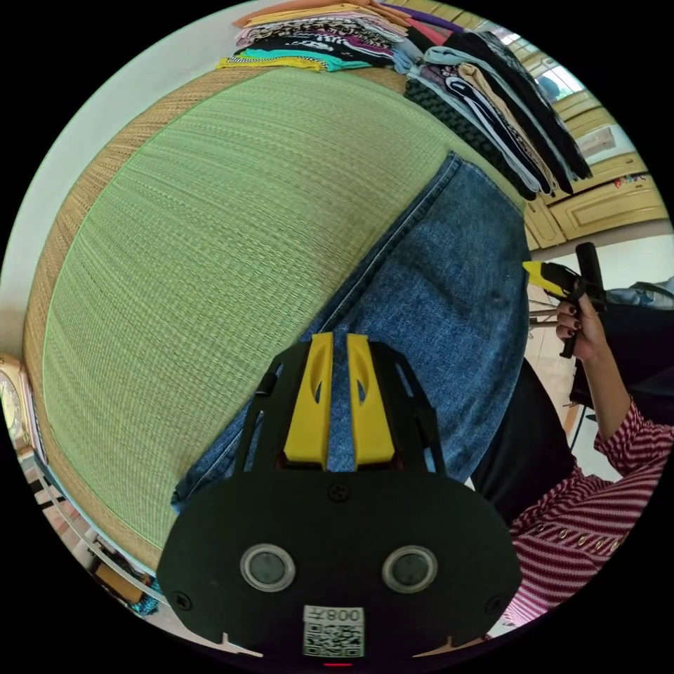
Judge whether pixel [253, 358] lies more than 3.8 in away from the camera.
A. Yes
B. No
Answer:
A
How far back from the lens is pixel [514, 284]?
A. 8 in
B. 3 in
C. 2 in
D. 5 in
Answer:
A
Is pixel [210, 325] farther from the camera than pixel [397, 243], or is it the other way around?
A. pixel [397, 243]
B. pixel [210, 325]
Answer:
A
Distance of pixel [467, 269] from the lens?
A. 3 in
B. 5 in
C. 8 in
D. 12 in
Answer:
C
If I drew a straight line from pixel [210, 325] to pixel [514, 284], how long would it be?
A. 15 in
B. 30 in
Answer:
A
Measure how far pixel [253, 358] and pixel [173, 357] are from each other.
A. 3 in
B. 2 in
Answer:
A
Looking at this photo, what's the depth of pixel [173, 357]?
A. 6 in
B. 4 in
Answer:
A
